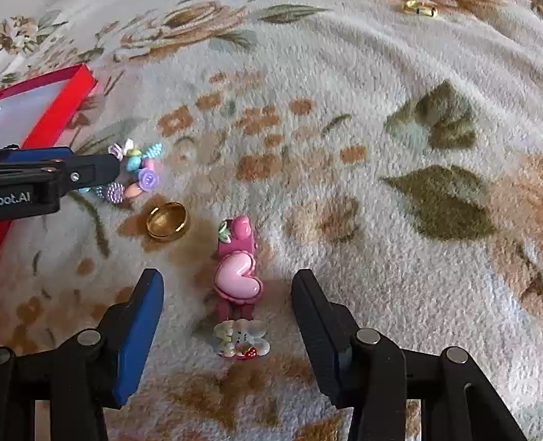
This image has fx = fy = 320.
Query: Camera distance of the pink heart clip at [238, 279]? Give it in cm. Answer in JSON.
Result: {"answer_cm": 12.1}
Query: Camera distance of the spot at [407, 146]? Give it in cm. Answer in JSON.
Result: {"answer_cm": 14.6}
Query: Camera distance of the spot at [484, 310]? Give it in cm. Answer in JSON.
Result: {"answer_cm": 9.8}
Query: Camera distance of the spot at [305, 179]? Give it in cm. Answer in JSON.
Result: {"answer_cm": 15.0}
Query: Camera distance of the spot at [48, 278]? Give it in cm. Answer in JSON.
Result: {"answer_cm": 15.1}
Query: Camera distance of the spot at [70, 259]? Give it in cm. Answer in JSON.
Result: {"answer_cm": 15.7}
